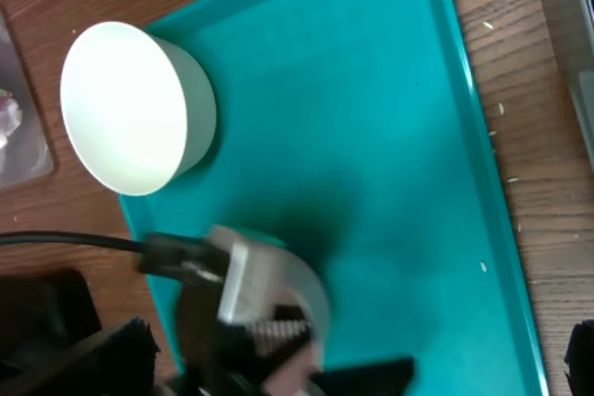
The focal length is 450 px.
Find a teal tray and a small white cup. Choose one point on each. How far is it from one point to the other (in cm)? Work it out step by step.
Teal tray: pixel (346, 167), depth ≈ 30.7 cm
Small white cup: pixel (137, 97), depth ≈ 34.8 cm
Gap in the image plane ≈ 17.5 cm
Depth gap = 34.8 - 30.7 = 4.1 cm
Straight-line distance = √(gap in the image plane² + depth gap²) = √(17.5² + 4.1²) = 18.0 cm
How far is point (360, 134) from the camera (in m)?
0.30
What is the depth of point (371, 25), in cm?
28.0
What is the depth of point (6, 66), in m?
0.39
